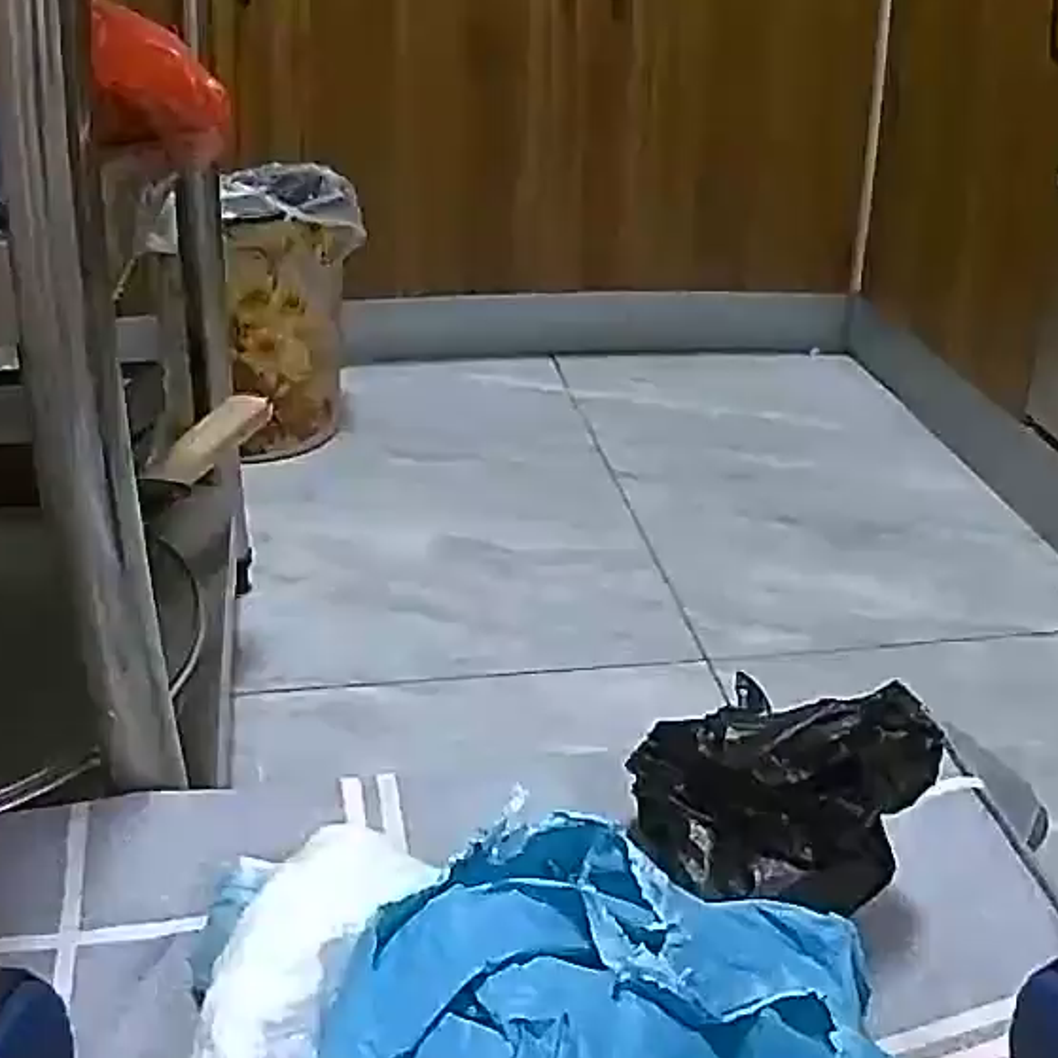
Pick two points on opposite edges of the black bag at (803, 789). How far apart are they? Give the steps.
Physical span ≈ 10.8 cm
Endpoints: (627, 762), (909, 806)
Span in pixels = √((909 − 627)² + (806 − 762)²) = 285 px
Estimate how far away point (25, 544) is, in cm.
66.8
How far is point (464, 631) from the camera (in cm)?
102.2
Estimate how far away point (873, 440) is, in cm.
140.4
